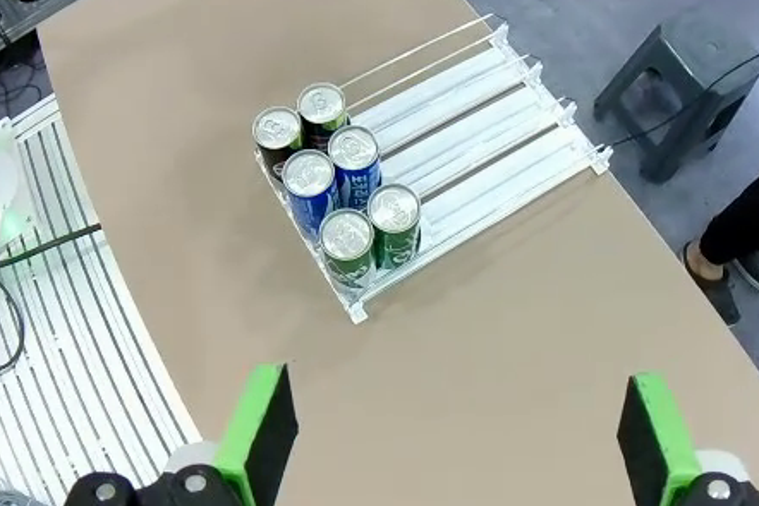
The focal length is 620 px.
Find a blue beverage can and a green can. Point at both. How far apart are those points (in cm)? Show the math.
Blue beverage can: pixel (354, 153), depth ≈ 61.0 cm
Green can: pixel (392, 204), depth ≈ 59.2 cm
Difference across the image ≈ 6.5 cm
Depth difference = 61.0 - 59.2 = 1.8 cm
Straight-line distance = √(difference across the image² + depth difference²) = √(6.5² + 1.8²) = 6.7 cm
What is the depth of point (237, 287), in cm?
69.1
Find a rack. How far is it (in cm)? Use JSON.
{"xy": [476, 136], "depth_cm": 78.3}
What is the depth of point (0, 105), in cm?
168.7
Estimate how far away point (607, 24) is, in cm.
202.0
